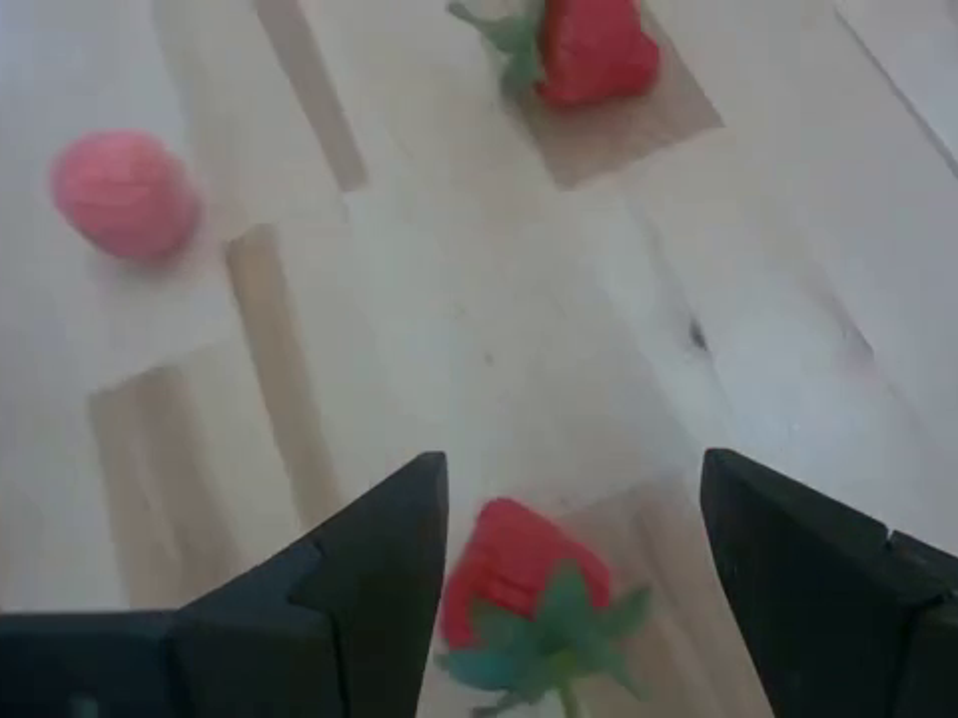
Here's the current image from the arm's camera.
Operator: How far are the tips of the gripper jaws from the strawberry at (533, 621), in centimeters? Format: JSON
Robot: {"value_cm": 2.6}
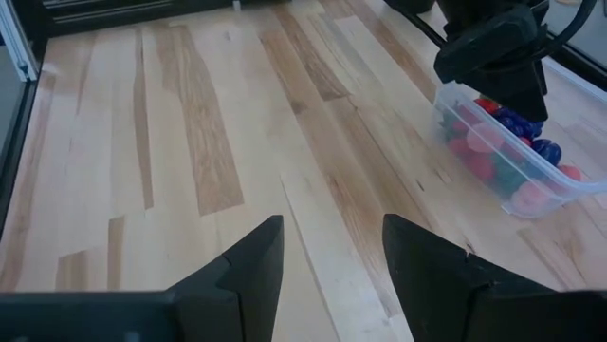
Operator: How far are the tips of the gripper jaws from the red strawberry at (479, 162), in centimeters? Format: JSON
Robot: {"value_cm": 26.6}
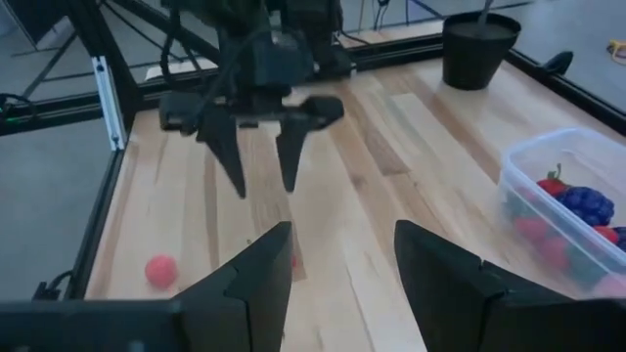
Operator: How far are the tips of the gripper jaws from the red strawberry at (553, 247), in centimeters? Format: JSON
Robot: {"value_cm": 30.0}
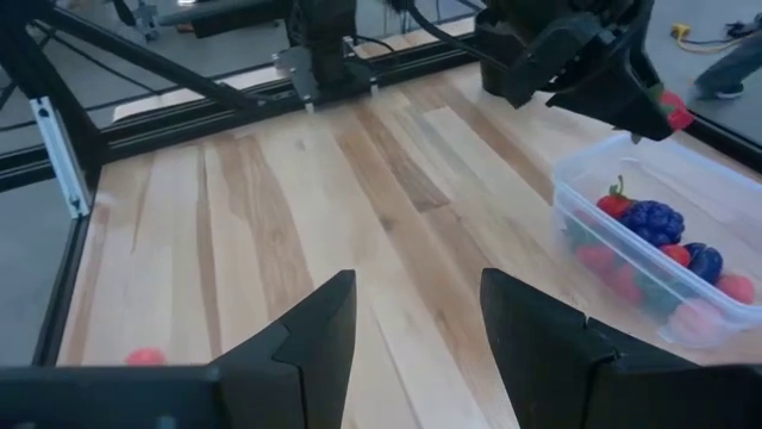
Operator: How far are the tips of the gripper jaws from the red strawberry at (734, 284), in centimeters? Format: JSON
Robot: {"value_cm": 33.4}
